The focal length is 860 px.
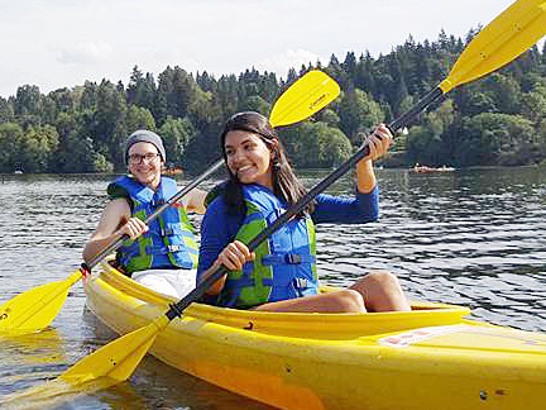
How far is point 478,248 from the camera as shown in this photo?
1330 centimetres

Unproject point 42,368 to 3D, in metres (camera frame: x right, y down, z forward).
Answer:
(-1.69, 1.20, 6.52)

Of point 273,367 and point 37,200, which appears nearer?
point 273,367

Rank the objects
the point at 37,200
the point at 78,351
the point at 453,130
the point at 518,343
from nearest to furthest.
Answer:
1. the point at 518,343
2. the point at 78,351
3. the point at 37,200
4. the point at 453,130

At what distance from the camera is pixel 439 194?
29.9 meters

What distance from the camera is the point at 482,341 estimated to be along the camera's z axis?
167 inches

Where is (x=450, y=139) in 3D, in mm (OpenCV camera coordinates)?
(15639, -5724, 74808)

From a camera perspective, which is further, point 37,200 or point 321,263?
point 37,200

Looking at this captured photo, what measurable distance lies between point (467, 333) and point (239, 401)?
156 centimetres

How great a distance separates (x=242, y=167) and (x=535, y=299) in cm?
473

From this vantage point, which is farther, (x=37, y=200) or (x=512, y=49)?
(x=37, y=200)

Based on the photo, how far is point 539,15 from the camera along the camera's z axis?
5538 millimetres

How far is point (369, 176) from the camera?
5276 mm

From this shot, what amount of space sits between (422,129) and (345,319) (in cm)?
7544

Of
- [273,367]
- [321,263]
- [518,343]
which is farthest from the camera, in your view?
[321,263]

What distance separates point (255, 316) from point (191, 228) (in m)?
3.08

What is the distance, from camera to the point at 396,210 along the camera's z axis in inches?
896

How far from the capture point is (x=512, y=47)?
5712 millimetres

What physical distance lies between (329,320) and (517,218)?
15.0 metres

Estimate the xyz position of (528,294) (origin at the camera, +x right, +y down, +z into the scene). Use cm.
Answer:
(276, 96, 915)

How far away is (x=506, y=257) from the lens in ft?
39.8

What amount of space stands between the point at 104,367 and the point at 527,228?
1216 centimetres

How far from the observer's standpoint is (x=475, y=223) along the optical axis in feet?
58.4
